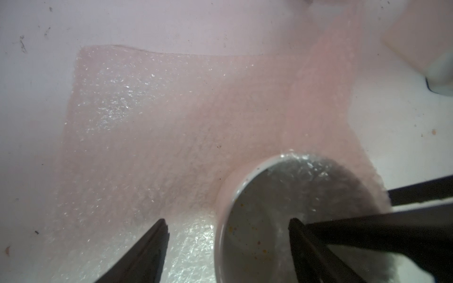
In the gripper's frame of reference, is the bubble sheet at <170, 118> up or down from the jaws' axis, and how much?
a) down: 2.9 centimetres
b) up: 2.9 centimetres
b) up: 2.9 centimetres
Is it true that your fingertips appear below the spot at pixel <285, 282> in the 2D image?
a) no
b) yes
a) no
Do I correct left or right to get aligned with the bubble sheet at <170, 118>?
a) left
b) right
a) left
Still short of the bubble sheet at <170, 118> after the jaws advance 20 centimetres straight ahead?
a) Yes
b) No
b) No
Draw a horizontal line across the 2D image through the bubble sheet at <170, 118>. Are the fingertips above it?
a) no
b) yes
a) no
